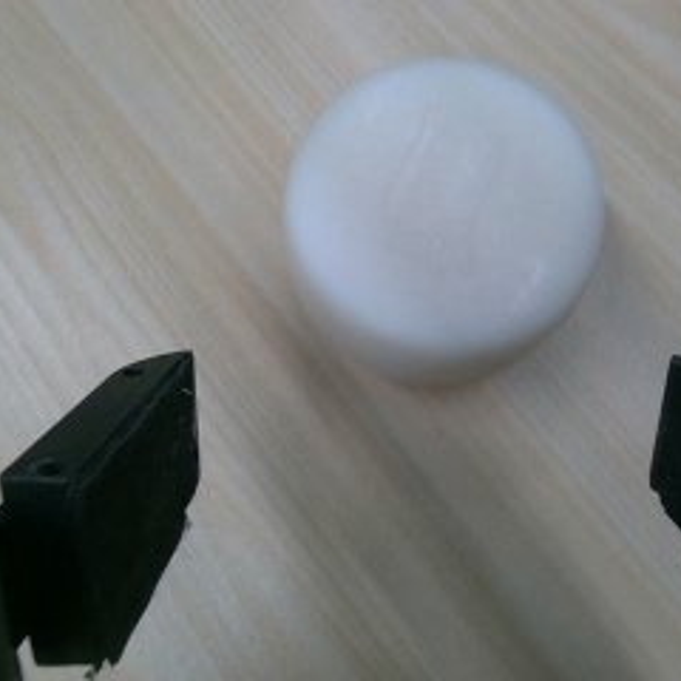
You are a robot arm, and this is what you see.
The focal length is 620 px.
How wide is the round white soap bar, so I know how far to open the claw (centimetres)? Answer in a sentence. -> A gripper closing on the round white soap bar needs an opening of about 6.1 centimetres.
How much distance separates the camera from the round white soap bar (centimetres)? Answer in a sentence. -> The depth at the round white soap bar is 11.7 centimetres.
